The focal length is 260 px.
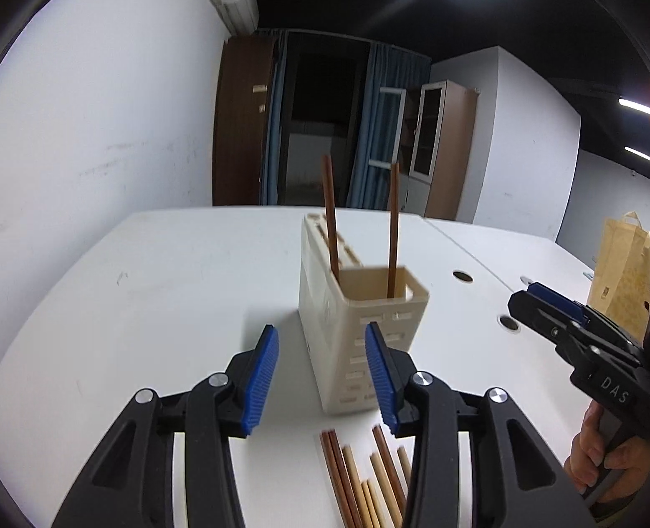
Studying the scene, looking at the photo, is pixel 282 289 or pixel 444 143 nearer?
pixel 282 289

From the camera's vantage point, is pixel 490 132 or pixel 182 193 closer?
pixel 182 193

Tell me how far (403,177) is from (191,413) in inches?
117.31

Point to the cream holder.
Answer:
(361, 324)

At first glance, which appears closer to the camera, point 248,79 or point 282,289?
point 282,289

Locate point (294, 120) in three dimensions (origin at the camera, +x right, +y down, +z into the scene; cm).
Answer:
(-40.1, -191.0, 301.7)

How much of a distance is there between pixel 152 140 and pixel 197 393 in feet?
4.208

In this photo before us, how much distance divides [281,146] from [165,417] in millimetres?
3363

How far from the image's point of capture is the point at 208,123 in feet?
5.521

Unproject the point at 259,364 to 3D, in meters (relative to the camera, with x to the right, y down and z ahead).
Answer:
(-0.025, 0.038, 0.091)

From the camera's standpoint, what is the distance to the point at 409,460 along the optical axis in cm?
20.8

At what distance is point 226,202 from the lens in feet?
7.357

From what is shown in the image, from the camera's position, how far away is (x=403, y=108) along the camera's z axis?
2.498m

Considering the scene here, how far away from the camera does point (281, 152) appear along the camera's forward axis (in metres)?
3.059

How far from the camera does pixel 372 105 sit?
2701 millimetres

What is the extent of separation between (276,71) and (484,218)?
2.823 metres

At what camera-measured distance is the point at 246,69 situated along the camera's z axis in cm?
165.5

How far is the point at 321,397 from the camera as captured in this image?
0.273m

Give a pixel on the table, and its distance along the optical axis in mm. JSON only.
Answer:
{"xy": [160, 291], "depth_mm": 418}
